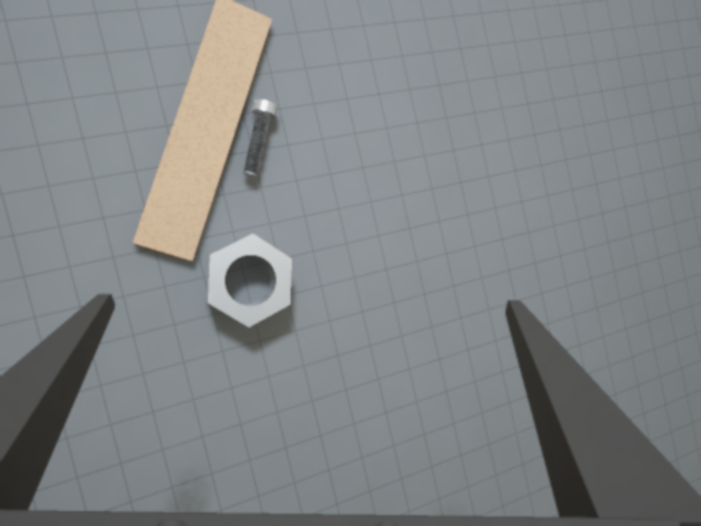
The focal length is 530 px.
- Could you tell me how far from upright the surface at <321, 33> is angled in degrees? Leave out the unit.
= 90
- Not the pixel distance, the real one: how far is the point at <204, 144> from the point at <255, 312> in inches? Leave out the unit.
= 3.4
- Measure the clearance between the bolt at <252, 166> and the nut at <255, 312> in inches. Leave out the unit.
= 1.2
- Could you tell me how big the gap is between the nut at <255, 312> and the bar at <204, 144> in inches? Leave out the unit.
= 0.3
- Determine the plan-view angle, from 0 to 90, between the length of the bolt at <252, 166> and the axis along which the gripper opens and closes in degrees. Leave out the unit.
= 79
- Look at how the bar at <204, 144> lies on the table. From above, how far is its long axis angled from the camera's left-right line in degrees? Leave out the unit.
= 73
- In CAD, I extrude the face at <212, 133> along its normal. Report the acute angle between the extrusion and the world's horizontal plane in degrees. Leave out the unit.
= 90
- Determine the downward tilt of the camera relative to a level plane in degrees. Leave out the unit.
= 72
